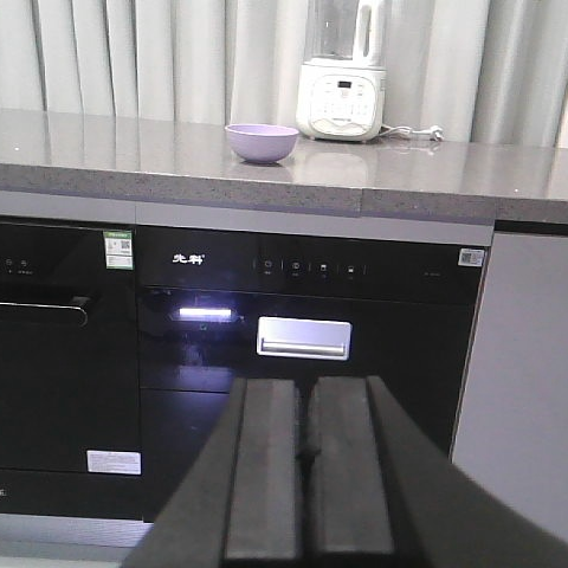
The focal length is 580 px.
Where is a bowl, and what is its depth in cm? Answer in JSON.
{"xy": [256, 142], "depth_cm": 100.3}
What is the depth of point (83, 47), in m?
1.44
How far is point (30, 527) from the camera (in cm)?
116.2
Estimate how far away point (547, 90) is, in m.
1.50
